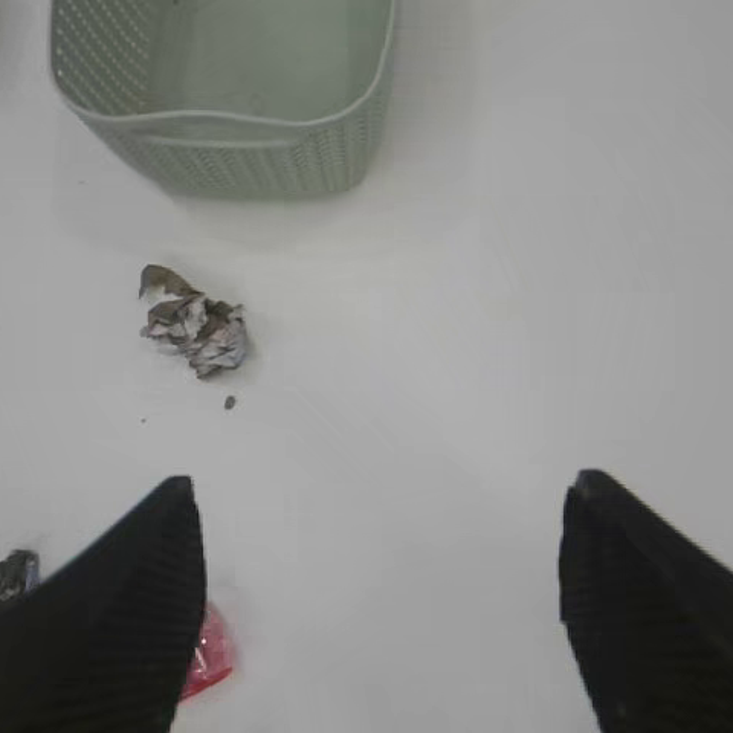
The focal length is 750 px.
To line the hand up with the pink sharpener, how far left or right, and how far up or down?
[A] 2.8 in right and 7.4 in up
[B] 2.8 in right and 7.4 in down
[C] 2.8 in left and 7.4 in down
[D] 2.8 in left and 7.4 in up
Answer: [C] 2.8 in left and 7.4 in down
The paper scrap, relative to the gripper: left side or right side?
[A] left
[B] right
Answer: [A] left
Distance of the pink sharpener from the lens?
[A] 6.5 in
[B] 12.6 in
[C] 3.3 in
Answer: [B] 12.6 in
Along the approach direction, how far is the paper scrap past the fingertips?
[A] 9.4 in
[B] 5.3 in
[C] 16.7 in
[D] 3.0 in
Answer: [A] 9.4 in
